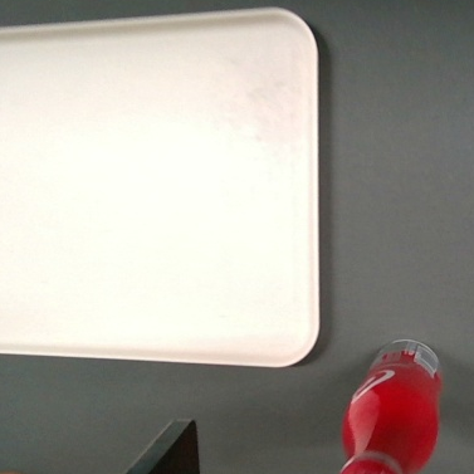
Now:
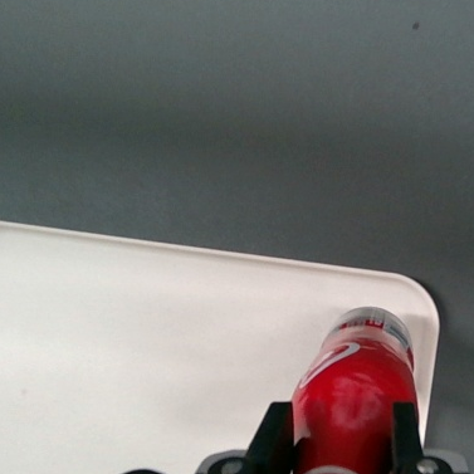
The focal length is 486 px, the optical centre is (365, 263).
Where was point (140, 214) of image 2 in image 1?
[39, 8]
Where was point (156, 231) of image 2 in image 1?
[56, 22]
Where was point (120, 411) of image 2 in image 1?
[50, 192]
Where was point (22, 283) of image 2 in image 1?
out of view
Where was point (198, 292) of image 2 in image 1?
[101, 70]
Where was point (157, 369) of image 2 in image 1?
[76, 147]
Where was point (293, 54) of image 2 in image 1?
out of view
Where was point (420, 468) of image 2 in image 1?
on the gripper
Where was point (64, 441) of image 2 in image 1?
[7, 229]
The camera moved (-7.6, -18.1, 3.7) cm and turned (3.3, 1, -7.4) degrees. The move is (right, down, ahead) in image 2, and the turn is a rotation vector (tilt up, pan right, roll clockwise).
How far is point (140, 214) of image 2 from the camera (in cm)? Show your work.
In image 1: (39, 8)
Lens distortion: small
Corrected for the turn = (39, 8) rotated by (-3.3, -1, 7.4) degrees = (70, 1)
Disparity in y = 1 − 214 = -213 px
Pixels from centre = 1 − 263 = -262 px
Depth = (focal length × move down − pixels from centre × move ahead) / disparity = (486 × (-18.1) − (-262) × 3.7) / (-213) = (-8796.6 − (-969.4)) / (-213) = -7827.2 / (-213) = 36.7 cm
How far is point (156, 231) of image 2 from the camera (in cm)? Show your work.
In image 1: (56, 22)
Lens distortion: small
Corrected for the turn = (56, 22) rotated by (-3.3, -1, 7.4) degrees = (84, 16)
Disparity in y = 16 − 231 = -215 px
Pixels from centre = 16 − 263 = -247 px
Depth = (focal length × move down − pixels from centre × move ahead) / disparity = (486 × (-18.1) − (-247) × 3.7) / (-215) = (-8796.6 − (-913.9)) / (-215) = -7882.7 / (-215) = 36.7 cm
